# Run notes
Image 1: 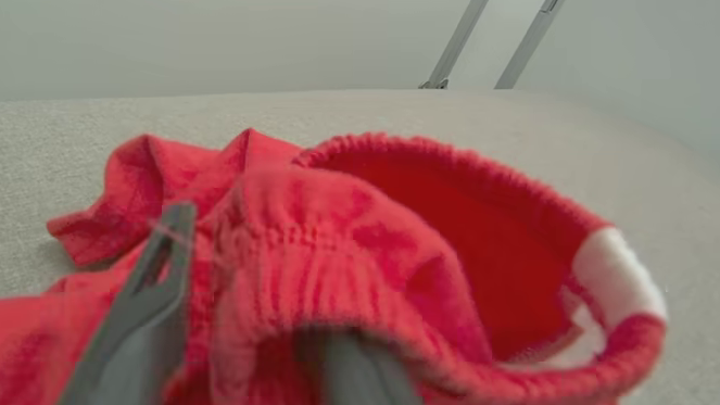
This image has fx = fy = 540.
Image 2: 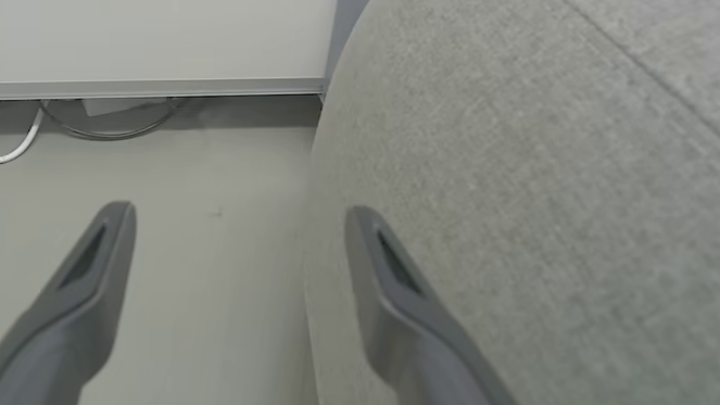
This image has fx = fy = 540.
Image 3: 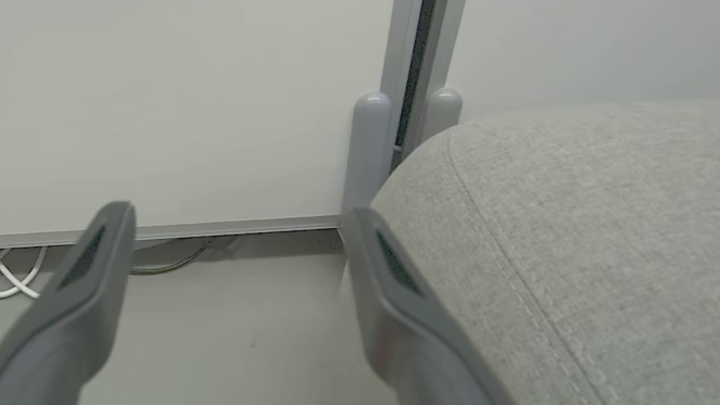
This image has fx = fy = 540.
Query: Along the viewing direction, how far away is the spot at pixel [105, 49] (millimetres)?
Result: Roughly 461 millimetres.
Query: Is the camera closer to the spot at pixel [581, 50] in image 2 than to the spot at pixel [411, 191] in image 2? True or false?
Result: True
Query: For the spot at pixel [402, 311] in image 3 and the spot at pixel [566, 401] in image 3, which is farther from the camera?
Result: The spot at pixel [566, 401] in image 3 is the farther one.
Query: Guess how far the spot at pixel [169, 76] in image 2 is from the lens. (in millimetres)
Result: Maybe 522 millimetres.
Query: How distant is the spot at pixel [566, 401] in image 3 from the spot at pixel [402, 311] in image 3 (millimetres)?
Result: I get 126 millimetres.
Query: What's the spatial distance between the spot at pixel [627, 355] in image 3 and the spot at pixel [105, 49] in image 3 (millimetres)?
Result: That's roughly 463 millimetres.
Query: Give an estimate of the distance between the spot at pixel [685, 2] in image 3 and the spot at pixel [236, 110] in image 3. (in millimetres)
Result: ~477 millimetres
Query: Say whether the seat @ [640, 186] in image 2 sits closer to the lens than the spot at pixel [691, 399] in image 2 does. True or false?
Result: False
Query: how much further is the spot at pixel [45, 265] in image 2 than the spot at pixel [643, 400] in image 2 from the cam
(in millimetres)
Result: 329 millimetres farther.
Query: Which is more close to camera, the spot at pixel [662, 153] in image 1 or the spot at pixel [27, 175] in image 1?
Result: It's the spot at pixel [27, 175] in image 1.
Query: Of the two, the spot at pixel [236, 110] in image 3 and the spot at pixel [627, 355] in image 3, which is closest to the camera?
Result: The spot at pixel [627, 355] in image 3 is in front.
